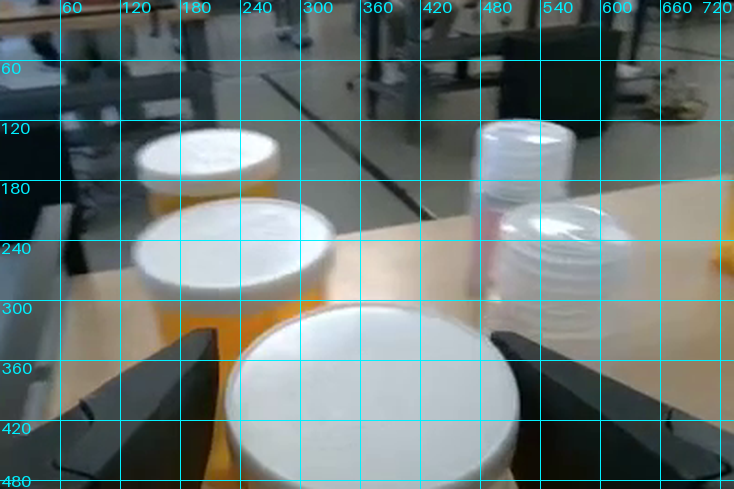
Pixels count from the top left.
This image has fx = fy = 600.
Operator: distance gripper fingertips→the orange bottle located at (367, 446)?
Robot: 2.8 cm
